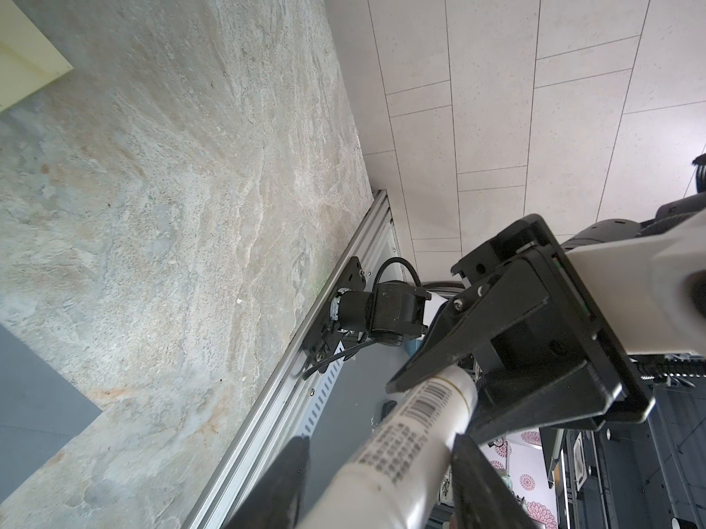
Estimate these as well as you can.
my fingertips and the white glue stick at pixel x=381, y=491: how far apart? I estimate 0.019 metres.
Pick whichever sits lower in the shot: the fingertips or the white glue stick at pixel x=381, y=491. The white glue stick at pixel x=381, y=491 is lower in the shot.
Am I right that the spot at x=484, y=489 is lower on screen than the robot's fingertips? Yes.
